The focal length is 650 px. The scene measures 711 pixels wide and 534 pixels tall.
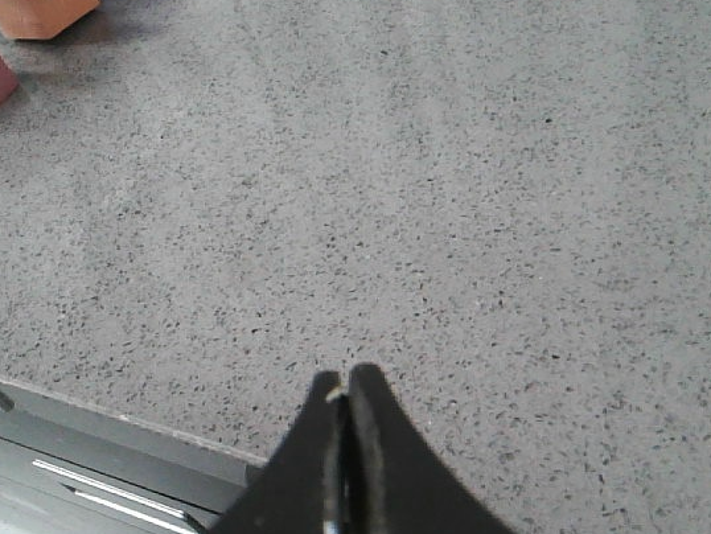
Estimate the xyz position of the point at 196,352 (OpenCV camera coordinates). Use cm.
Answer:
(-7.3, 3.9, 29.9)

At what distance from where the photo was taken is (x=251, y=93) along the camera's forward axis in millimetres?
422

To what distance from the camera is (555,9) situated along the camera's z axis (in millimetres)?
413

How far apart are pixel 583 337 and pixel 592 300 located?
19 millimetres

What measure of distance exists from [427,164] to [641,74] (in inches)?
5.06

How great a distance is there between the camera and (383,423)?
0.302 feet

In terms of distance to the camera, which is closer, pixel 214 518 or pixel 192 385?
pixel 192 385

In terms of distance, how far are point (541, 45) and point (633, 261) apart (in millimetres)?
170

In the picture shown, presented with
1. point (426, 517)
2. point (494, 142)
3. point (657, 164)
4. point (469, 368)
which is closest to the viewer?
point (426, 517)

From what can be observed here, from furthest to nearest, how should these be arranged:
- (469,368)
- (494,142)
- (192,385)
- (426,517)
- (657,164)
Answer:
(494,142) → (657,164) → (192,385) → (469,368) → (426,517)

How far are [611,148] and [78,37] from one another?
0.419 meters

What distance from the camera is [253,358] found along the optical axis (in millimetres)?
291

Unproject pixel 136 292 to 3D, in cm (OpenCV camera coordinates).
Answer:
(-11.1, 1.3, 33.0)

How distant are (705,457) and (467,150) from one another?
0.605ft

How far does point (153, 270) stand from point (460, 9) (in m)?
0.266

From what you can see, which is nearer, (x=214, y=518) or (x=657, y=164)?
(x=657, y=164)

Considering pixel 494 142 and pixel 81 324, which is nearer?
pixel 81 324

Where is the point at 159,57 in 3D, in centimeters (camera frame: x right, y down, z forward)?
(-14.5, -15.5, 47.6)

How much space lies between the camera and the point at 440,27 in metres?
0.427

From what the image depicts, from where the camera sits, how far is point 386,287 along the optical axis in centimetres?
30.1

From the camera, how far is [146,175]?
38.9cm

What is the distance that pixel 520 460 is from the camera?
0.240m

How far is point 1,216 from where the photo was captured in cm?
39.2
